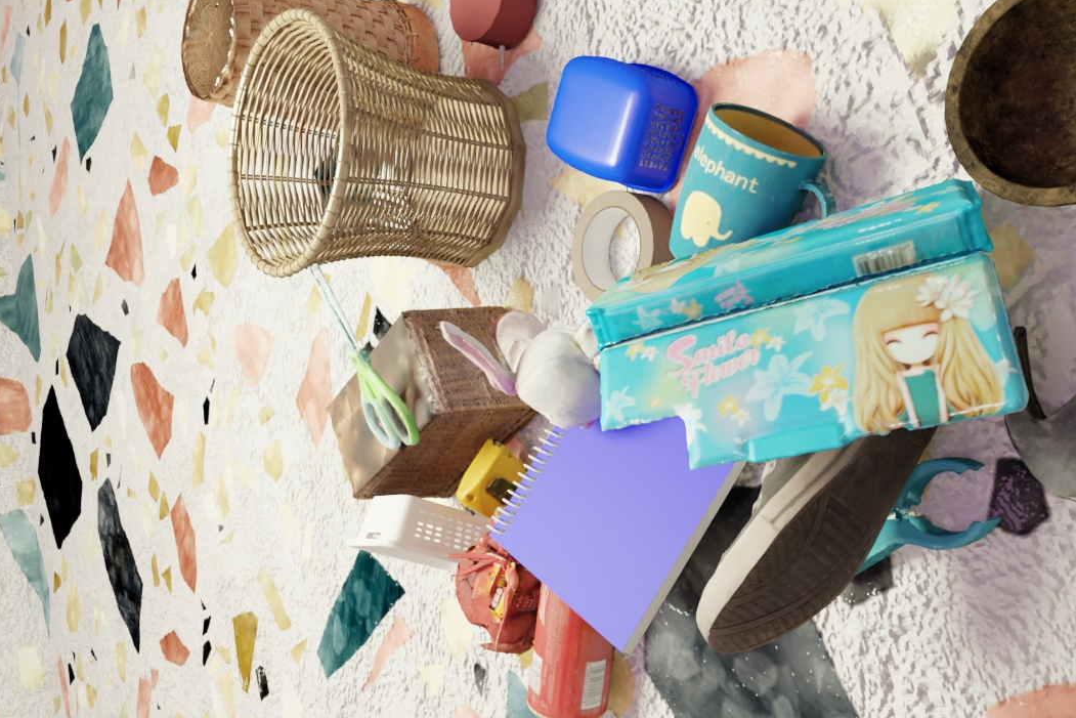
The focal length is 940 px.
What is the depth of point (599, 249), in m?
0.739
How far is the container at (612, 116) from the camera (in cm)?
74.2
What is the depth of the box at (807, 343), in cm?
52.8
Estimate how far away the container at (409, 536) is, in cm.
88.3
